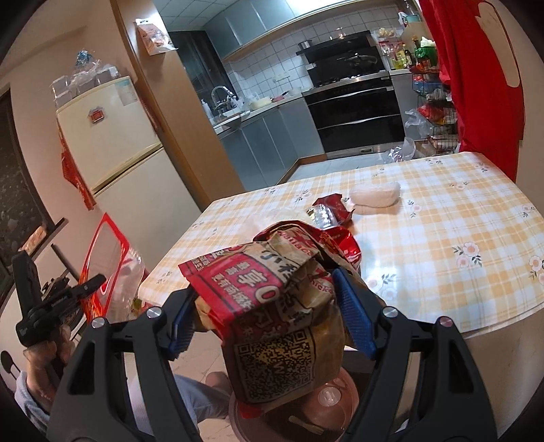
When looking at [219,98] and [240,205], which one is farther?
[219,98]

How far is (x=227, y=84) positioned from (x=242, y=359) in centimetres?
302.9

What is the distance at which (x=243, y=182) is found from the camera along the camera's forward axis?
1.561 metres

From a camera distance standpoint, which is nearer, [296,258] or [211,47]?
[296,258]

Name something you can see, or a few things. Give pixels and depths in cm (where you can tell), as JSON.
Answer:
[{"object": "crumpled red wrapper", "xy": [334, 208], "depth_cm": 47.3}, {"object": "oven", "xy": [357, 112], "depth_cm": 171.5}, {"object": "round brown lidded container", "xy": [326, 401]}, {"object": "table", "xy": [442, 255], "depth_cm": 28.0}, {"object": "white wad", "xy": [374, 196], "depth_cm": 45.3}]

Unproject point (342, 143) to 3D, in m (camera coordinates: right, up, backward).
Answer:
(0.731, 0.776, -2.006)

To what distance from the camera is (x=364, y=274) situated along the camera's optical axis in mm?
339

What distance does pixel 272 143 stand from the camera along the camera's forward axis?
74.66 inches

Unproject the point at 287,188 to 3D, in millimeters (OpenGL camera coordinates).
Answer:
(55, 108, -773)

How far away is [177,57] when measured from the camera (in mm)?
927

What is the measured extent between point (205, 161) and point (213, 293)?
1.197 meters

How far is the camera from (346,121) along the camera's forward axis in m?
1.824

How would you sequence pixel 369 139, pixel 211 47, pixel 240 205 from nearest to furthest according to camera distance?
pixel 240 205 → pixel 369 139 → pixel 211 47

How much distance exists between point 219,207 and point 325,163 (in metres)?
1.594

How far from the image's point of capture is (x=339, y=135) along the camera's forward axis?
1958 mm

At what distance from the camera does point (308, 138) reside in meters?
2.119

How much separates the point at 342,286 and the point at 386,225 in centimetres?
37.9

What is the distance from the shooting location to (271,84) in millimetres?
2388
